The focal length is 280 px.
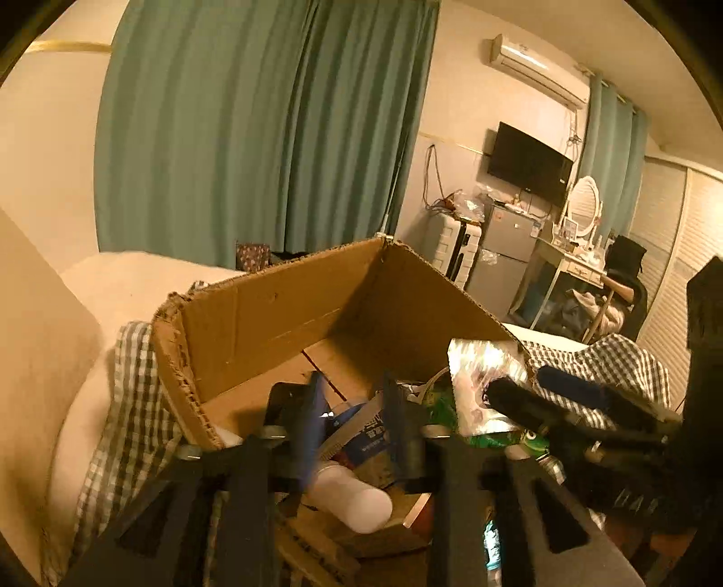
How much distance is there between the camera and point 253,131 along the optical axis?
1.309 m

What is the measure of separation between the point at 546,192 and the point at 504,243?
0.710 m

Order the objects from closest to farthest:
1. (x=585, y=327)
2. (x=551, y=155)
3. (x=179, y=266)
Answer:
(x=179, y=266), (x=585, y=327), (x=551, y=155)

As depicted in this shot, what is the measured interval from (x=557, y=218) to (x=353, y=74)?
190.9cm

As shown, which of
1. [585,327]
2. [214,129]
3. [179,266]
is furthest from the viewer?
[585,327]

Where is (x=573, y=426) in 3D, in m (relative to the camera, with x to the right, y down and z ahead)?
(0.091, 0.048, 0.078)

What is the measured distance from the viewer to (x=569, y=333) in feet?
4.511

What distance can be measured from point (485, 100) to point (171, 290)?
86.39 inches

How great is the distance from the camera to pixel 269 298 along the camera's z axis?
8.72 inches

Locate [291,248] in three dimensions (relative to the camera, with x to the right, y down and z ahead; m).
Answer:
(-0.478, -0.483, 2.166)

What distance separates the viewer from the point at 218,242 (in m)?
1.226

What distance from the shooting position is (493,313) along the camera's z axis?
71.79 inches

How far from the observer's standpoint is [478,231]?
4.989 ft

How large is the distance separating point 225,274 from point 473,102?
2.030 meters

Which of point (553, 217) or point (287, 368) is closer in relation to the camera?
point (287, 368)

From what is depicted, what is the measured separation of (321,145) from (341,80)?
1.776 ft

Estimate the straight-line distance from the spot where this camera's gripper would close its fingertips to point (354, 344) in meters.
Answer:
0.234

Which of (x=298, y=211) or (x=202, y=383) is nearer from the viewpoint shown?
(x=202, y=383)

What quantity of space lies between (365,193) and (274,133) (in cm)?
79.2

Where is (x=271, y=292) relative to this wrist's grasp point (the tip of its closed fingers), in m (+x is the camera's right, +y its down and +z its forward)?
(-0.064, -0.048, 0.089)

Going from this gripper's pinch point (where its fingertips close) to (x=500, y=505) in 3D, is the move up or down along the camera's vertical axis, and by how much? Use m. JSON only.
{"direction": "down", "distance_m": 0.019}

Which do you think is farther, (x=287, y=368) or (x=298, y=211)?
(x=298, y=211)

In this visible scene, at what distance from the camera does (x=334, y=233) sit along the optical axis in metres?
2.131

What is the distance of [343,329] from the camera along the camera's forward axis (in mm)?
375

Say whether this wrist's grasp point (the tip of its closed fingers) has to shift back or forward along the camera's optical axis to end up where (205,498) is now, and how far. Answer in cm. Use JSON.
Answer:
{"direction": "back", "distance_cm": 7.5}

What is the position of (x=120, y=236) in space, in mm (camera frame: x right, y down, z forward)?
(-709, -219, 612)

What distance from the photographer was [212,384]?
23.0cm
